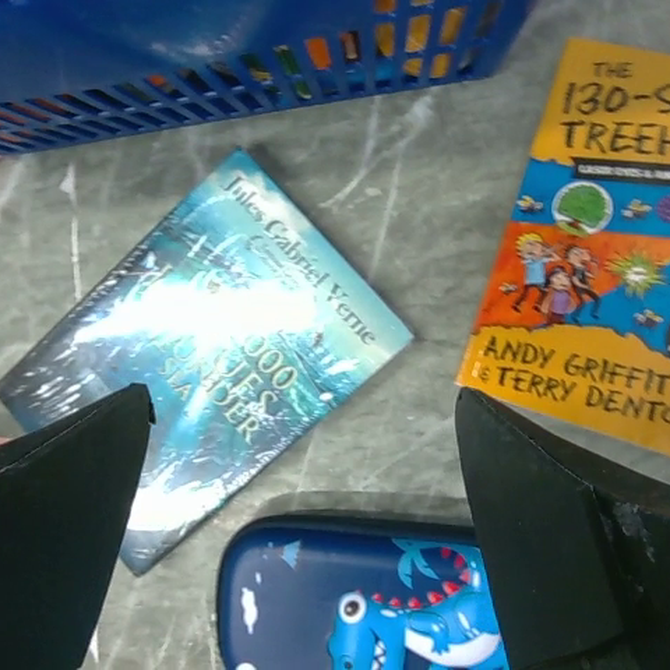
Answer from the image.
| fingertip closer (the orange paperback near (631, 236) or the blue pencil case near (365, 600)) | the blue pencil case |
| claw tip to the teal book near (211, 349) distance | 17.8 cm |
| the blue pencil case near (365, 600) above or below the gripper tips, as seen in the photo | below |
